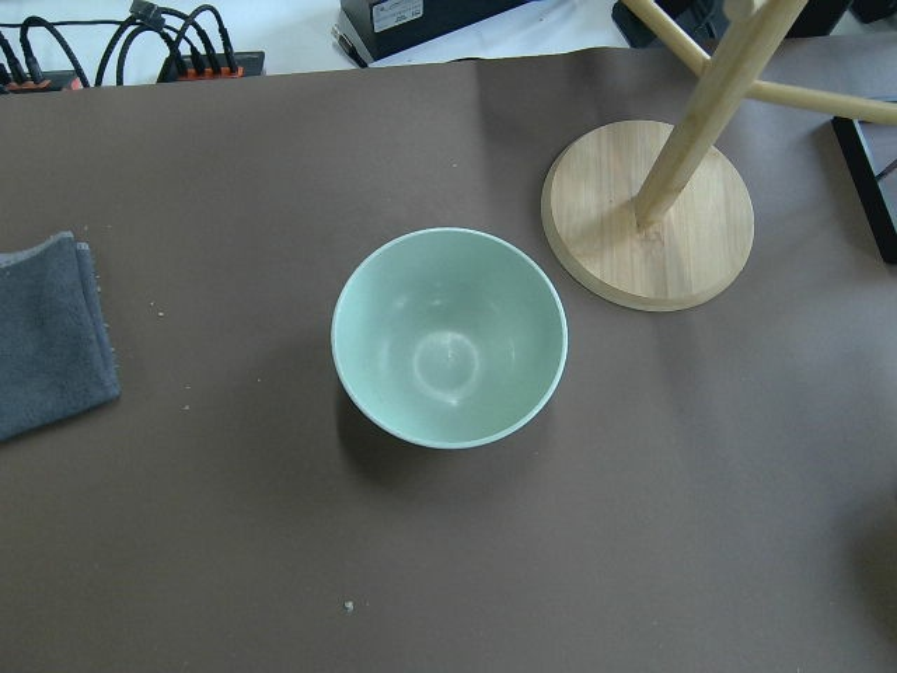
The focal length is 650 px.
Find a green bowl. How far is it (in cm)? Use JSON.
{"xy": [450, 330], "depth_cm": 41.3}
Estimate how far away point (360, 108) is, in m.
0.488
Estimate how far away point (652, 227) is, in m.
0.447
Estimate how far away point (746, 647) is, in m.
0.367
